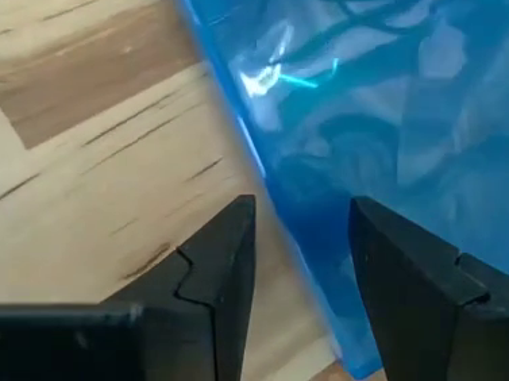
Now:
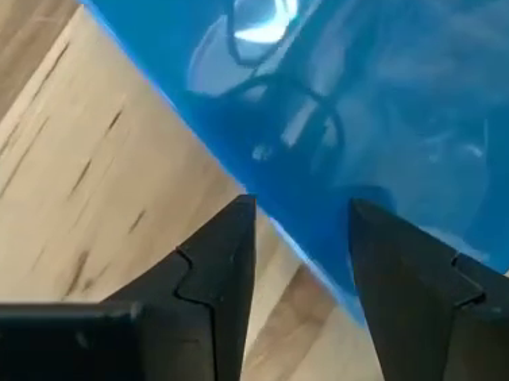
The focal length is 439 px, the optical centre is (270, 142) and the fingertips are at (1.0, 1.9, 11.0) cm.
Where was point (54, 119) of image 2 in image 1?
[205, 107]
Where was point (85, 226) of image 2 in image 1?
[181, 217]
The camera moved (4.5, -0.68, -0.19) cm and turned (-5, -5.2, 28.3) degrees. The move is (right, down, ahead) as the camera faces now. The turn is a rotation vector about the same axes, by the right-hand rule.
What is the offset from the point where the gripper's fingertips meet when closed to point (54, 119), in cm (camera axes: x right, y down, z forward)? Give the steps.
Match in image 1: (205, 107)
Lens distortion: small
With the camera's turn undone = (205, 107) rotated by (5, 5.2, -28.3) degrees = (225, 96)
Shift in x = 225 - 54 = 171 px
Pixels from centre = 225 - 270 = -45 px
Depth = (focal length × move right - pixels from centre × move ahead) / shift = (439 × 4.5 - (-45) × (-0.19)) / 171 = (1975.5 - 8.55) / 171 = 1966.95 / 171 = 11.5 cm
Right of the camera = (x - centre x) × depth / focal length = (54 - 270) × 11.5 / 439 = -5.7 cm
Down from the camera = (y - centre y) × depth / focal length = (119 - 142) × 11.5 / 439 = -0.6 cm
Offset = (right, down, depth) - fingertips = (-5.7, -0.6, 11.5) - (1.0, 1.9, 11.0) = (-6.7, -2.5, 0.5) cm
Is that point where the fingertips would close? no
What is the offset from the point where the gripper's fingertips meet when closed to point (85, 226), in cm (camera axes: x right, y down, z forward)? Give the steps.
Match in image 1: (181, 217)
Lens distortion: small
With the camera's turn undone = (181, 217) rotated by (5, 5.2, -28.3) degrees = (257, 202)
Shift in x = 257 - 85 = 172 px
Pixels from centre = 257 - 270 = -13 px
Depth = (focal length × move right - pixels from centre × move ahead) / shift = (439 × 4.5 - (-13) × (-0.19)) / 172 = (1975.5 - 2.47) / 172 = 1973.03 / 172 = 11.5 cm
Right of the camera = (x - centre x) × depth / focal length = (85 - 270) × 11.5 / 439 = -4.8 cm
Down from the camera = (y - centre y) × depth / focal length = (226 - 142) × 11.5 / 439 = 2.2 cm
Offset = (right, down, depth) - fingertips = (-4.8, 2.2, 11.5) - (1.0, 1.9, 11.0) = (-5.8, 0.3, 0.5) cm
Is that point where the fingertips would close? no
